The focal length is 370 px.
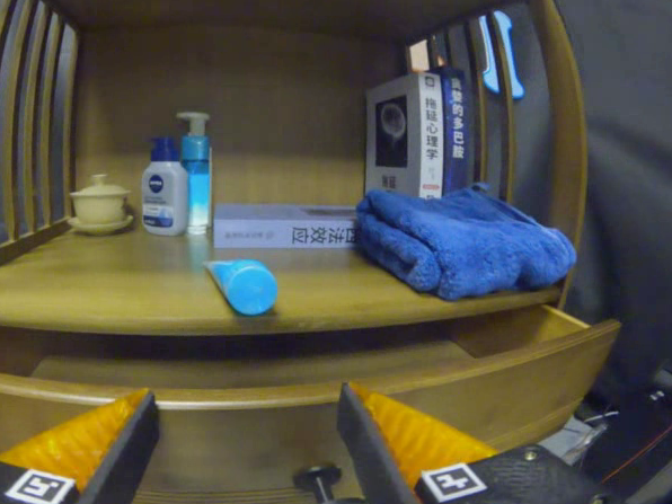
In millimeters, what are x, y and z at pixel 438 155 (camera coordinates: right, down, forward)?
(130, -133, 428)

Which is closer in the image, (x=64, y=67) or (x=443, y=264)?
(x=443, y=264)

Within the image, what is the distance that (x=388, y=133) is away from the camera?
494 millimetres

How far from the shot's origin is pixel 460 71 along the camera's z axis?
1.337 feet

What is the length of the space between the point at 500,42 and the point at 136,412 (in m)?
0.508

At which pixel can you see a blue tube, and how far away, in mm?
[242,284], 203 mm

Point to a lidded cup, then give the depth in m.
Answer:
[100,202], 0.381 m

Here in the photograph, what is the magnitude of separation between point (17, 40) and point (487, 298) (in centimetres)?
54.3

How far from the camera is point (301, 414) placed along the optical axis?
0.488ft

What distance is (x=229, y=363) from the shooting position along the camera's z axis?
339mm

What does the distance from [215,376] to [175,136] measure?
1.271 ft

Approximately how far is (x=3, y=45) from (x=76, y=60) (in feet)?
0.739

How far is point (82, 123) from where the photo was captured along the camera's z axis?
42.2 cm

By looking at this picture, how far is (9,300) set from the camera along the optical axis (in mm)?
177

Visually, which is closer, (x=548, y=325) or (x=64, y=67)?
(x=548, y=325)

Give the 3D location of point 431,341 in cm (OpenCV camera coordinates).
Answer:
(12.1, 12.2, 43.3)

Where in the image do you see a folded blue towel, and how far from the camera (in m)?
(462,241), 0.265 m

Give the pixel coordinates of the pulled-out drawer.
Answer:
(241,399)

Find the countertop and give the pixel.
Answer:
(129, 292)

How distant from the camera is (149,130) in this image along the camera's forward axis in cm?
46.2

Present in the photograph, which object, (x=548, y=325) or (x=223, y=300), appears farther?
(x=548, y=325)

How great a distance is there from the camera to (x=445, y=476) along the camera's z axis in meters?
0.075
